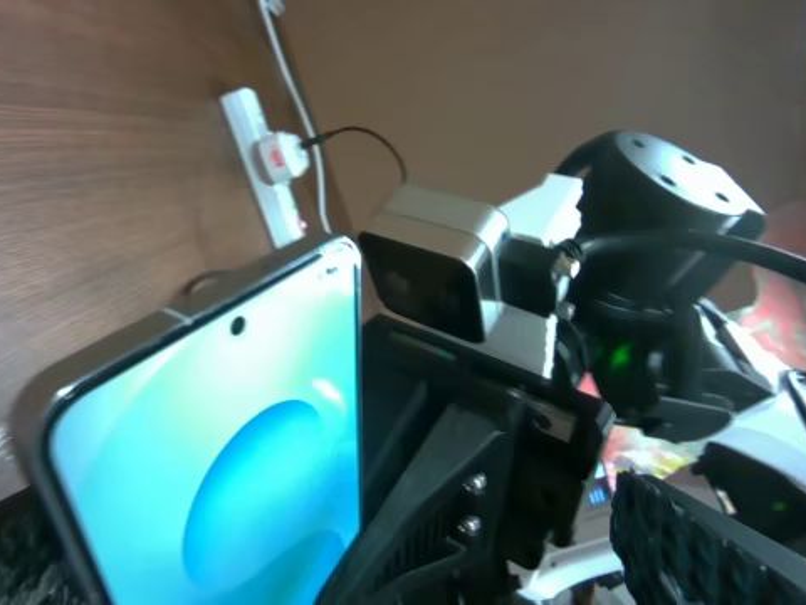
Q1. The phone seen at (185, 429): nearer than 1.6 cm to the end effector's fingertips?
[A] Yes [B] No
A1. B

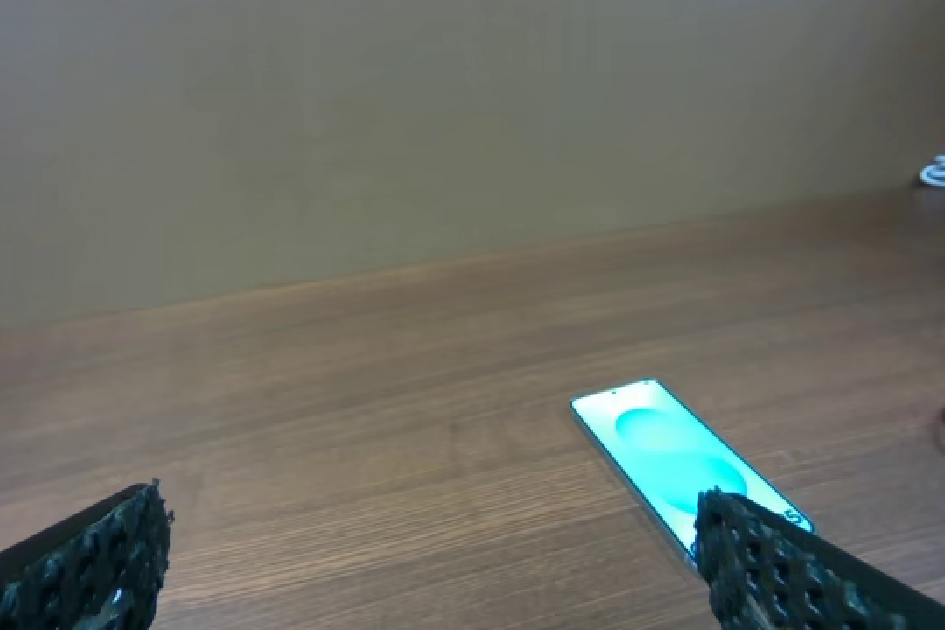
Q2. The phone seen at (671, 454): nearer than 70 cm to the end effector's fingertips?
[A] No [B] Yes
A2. B

